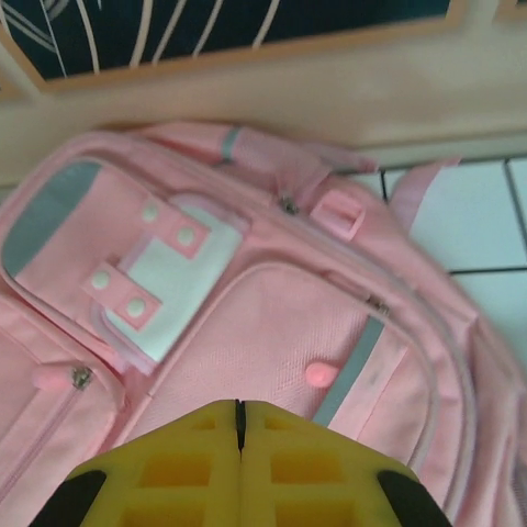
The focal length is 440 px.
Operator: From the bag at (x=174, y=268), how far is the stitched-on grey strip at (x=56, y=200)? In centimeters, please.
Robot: 11.5
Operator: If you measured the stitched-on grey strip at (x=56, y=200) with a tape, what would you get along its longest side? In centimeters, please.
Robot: 10.0
